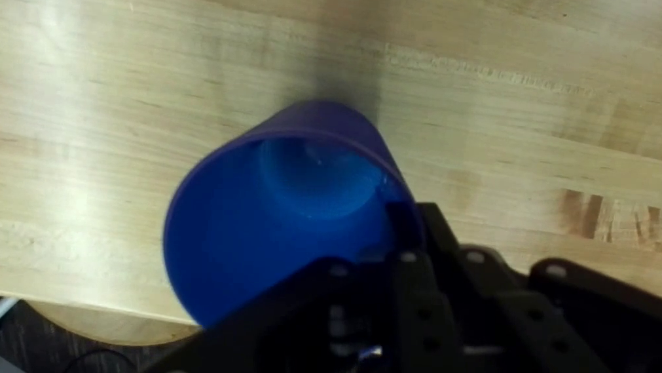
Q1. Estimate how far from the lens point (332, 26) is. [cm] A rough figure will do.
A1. 23cm

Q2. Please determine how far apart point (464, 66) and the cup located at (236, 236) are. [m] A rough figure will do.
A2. 0.14m

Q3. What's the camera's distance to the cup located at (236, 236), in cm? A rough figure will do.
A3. 19cm

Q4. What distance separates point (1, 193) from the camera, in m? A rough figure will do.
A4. 0.26m

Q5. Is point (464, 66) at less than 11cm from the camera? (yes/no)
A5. no

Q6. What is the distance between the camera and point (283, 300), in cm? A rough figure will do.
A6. 11cm

